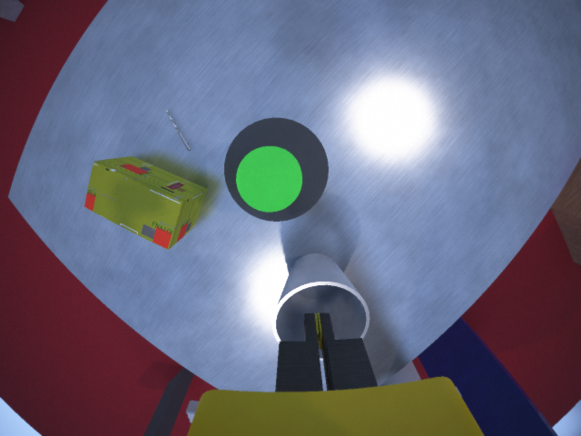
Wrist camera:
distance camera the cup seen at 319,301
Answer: The depth of the cup seen at 319,301 is 12.4 inches.
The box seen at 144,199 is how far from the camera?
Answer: Seen from the camera, the box seen at 144,199 lies at a depth of 8.8 inches.
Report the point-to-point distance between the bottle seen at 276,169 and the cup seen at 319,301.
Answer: As the crow flies, the bottle seen at 276,169 to the cup seen at 319,301 is 8.7 inches.
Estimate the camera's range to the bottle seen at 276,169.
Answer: From the lens, the bottle seen at 276,169 is about 5.1 inches away.
